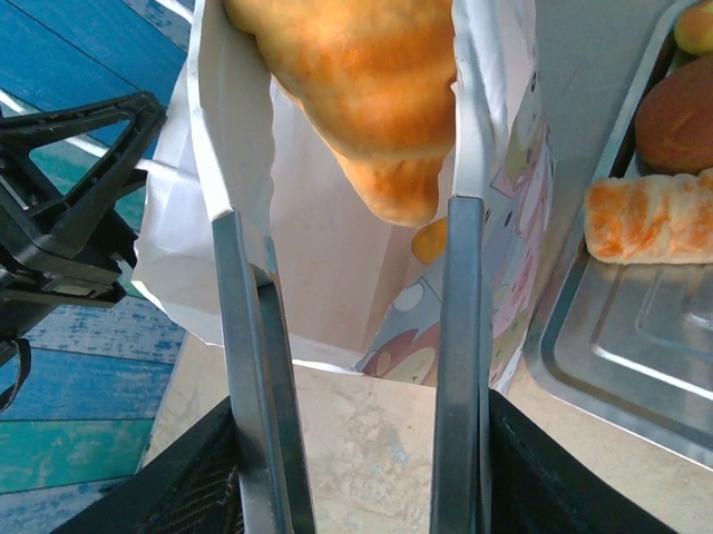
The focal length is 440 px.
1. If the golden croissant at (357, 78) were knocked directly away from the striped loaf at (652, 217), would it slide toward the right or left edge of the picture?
Left.
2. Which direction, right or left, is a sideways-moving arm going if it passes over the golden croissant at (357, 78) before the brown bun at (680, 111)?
Right.
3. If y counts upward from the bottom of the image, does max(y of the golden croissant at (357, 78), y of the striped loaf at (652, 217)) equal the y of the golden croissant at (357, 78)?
Yes.
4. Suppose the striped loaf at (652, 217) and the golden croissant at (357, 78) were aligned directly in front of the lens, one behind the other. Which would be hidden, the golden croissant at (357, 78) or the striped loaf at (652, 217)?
The striped loaf.
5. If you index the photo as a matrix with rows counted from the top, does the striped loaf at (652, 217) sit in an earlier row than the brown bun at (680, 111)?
No.
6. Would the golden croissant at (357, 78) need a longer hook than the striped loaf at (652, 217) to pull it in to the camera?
No.
